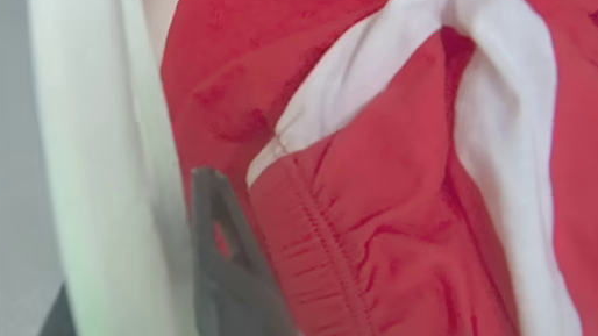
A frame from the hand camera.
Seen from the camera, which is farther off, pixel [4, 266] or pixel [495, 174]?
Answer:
Probably pixel [4, 266].
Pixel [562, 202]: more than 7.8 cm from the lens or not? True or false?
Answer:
True
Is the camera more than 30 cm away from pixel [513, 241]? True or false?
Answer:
False
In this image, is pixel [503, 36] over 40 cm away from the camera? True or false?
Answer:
False
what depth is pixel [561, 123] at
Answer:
Pixel [561, 123] sits about 17.9 cm away.
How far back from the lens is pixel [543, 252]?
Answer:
Approximately 17.3 cm.
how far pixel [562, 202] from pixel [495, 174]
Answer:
Estimated: 2.0 cm.
